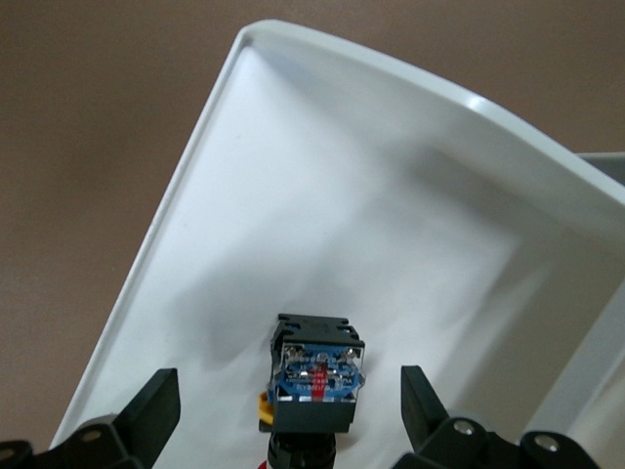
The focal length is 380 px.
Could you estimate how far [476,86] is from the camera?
310mm

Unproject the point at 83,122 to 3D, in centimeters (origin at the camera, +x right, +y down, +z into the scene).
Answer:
(-16.9, -8.3, 27.3)

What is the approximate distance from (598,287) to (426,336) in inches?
3.13

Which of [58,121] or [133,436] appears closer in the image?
[133,436]

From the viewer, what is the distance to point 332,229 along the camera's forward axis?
0.171 m

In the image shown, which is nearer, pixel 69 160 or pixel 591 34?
pixel 69 160

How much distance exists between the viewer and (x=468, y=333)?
189 mm

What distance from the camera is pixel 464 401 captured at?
7.40 inches

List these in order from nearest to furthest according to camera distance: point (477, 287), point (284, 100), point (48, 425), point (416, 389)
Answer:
1. point (416, 389)
2. point (284, 100)
3. point (477, 287)
4. point (48, 425)

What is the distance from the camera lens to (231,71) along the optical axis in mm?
141

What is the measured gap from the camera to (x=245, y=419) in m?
0.187

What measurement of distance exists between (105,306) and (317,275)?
21.9 cm

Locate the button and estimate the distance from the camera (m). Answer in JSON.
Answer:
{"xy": [318, 376], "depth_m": 0.153}

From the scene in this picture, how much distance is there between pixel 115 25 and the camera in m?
0.262

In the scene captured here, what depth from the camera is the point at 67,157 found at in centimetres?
27.6

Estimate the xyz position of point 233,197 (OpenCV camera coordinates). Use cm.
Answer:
(-3.3, -1.6, 15.6)

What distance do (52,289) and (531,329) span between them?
1.090 feet

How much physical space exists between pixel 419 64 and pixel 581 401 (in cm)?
25.9
